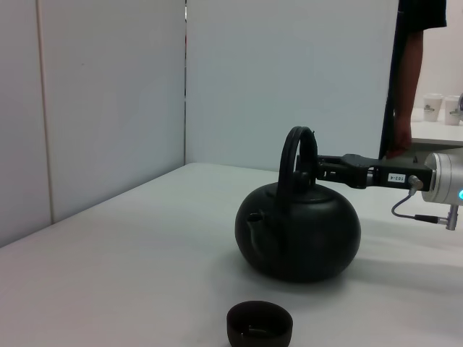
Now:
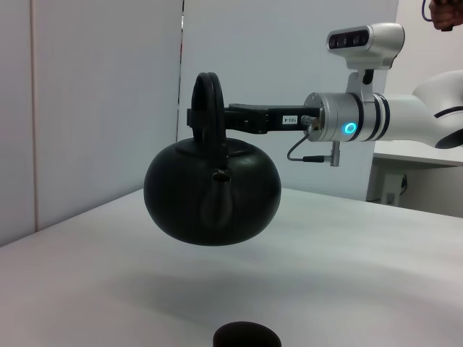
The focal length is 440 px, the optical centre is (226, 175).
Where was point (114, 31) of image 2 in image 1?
[120, 26]
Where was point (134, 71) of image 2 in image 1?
[141, 64]
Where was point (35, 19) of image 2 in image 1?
[42, 16]
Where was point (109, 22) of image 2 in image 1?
[114, 17]
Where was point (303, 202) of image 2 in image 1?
hidden
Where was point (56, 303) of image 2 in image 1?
[74, 289]
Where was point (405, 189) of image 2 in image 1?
hidden
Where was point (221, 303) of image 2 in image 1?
[233, 285]
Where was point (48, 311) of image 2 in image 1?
[68, 297]
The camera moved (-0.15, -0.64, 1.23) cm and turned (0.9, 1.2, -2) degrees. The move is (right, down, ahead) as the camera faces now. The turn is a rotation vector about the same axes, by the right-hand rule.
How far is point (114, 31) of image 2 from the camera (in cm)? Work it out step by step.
Same point in image 1: (120, 26)
Lens distortion: small
Without the rotation = (120, 26) rotated by (-0.9, -1.2, 2) degrees = (116, 29)
Disparity in x = 116 - 114 = 2 px, too small to triangulate
Depth ≈ 67.9 cm
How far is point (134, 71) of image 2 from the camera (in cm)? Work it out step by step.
Same point in image 1: (141, 64)
Lens distortion: small
Without the rotation = (141, 64) rotated by (-0.9, -1.2, 2) degrees = (136, 68)
Disparity in y = 68 - 71 = -3 px, too small to triangulate
Depth ≈ 75.0 cm
